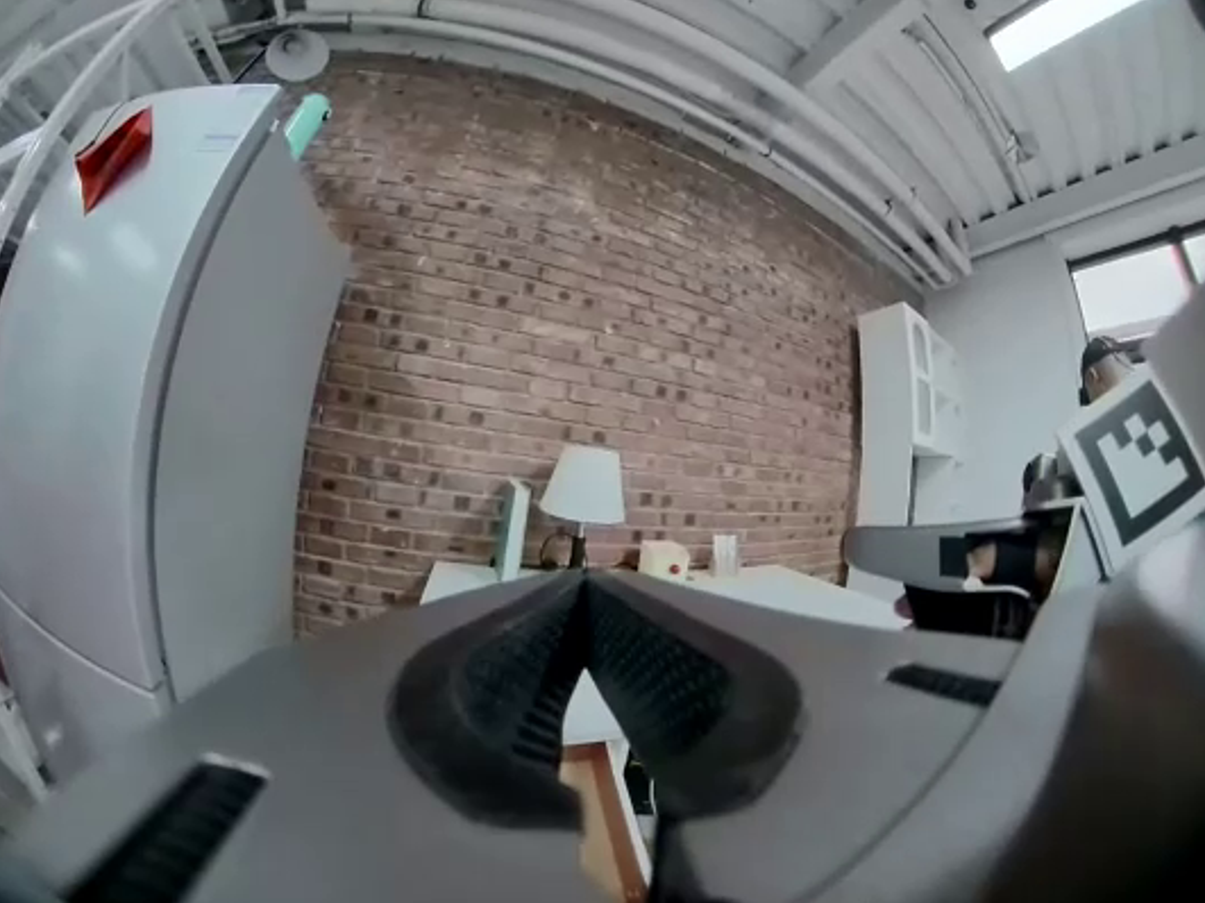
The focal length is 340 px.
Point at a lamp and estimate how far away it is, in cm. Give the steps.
Position in the image: (584, 491)
Edges: (541, 505), (622, 505)
Span in pixels = 622 - 541 = 81 px
Physical span: about 18.4 cm
Distance = focal length * physical span / span in pixels = 340 * 18.4 / 81 = 77.2 cm
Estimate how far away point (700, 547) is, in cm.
103.6
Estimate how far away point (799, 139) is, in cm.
107.1
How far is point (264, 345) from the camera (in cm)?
45.5
